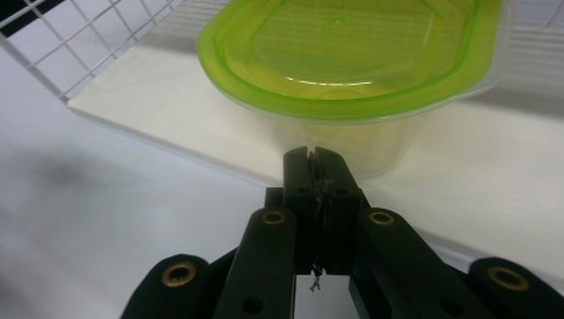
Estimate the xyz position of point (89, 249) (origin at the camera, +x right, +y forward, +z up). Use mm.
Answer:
(-104, 155, -49)

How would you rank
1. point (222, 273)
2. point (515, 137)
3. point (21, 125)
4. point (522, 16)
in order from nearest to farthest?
point (222, 273), point (515, 137), point (522, 16), point (21, 125)

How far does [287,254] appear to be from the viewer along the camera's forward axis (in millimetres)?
62

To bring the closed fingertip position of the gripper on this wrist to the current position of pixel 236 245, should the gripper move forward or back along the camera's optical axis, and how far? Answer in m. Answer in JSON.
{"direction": "forward", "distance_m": 0.030}

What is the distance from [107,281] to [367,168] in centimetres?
14.1

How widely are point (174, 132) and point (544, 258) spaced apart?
7.27 inches

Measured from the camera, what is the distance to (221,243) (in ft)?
0.48

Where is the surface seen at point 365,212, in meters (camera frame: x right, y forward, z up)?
(0.022, 0.077, -0.014)

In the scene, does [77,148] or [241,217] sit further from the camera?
[77,148]

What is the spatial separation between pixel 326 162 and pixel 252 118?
0.09 meters

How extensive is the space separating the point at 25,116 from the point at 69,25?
0.15 m

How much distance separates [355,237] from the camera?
7.5cm

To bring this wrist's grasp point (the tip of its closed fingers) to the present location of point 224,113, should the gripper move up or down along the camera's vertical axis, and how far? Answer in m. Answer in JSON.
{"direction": "up", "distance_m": 0.035}

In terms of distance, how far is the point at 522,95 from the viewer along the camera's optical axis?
148mm

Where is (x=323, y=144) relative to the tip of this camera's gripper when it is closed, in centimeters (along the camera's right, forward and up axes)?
(1.3, 3.4, 1.4)

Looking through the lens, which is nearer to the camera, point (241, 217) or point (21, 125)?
point (241, 217)

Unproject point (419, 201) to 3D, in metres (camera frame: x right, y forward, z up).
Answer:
(0.060, 0.126, -0.019)

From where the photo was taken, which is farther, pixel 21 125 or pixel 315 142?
pixel 21 125

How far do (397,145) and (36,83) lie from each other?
315 millimetres

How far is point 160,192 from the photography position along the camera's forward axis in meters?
0.17

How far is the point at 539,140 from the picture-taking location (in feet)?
0.43

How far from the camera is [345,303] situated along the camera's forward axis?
12.0cm

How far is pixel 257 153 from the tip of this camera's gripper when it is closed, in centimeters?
5.0

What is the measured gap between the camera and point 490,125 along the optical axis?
141 millimetres

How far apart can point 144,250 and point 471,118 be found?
7.12 inches

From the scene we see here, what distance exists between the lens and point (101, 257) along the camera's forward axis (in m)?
0.15

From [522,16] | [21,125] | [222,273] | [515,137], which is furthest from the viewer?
[21,125]
